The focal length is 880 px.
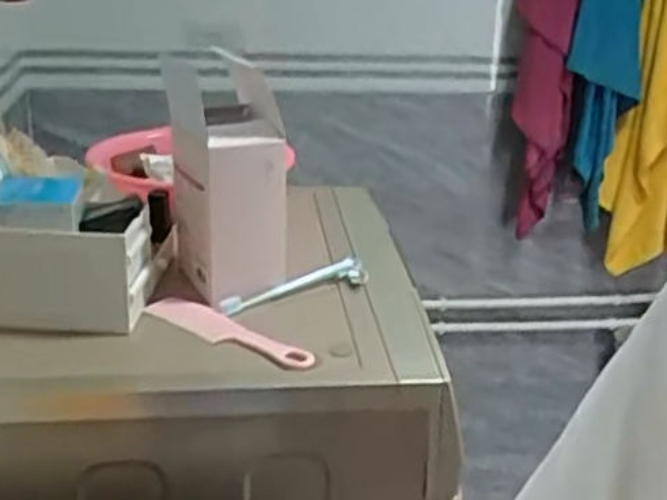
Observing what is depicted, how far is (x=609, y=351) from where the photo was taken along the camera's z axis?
259.3cm

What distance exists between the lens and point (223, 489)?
0.891 m

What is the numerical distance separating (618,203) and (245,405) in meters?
1.736

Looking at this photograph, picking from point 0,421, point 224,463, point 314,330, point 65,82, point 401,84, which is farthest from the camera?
point 401,84

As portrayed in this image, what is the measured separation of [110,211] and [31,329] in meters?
0.143

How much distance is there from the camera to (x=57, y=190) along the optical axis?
0.884 metres

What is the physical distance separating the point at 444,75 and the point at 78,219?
5.077 ft

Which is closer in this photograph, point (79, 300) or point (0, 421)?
point (0, 421)

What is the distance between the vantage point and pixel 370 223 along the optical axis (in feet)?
4.974

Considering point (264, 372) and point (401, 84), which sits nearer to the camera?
point (264, 372)

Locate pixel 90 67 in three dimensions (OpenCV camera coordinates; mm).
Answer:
(-490, -368, 1790)

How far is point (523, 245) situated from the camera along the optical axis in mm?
2504

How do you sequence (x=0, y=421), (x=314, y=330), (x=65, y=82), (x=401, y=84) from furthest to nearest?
(x=401, y=84) > (x=65, y=82) > (x=314, y=330) > (x=0, y=421)

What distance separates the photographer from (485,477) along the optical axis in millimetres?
2422

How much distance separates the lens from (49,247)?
2.817 ft

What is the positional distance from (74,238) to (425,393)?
1.219 feet

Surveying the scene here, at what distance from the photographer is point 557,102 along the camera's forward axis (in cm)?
217.3

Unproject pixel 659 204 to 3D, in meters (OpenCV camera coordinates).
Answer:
(0.869, -0.121, 2.337)

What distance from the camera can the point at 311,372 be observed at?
860 mm

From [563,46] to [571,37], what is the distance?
3.6 cm

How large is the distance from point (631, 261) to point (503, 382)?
49.6cm

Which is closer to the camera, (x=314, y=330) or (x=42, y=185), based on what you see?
(x=42, y=185)

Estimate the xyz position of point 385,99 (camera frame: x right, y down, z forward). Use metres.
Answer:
(0.127, -0.368, 2.163)
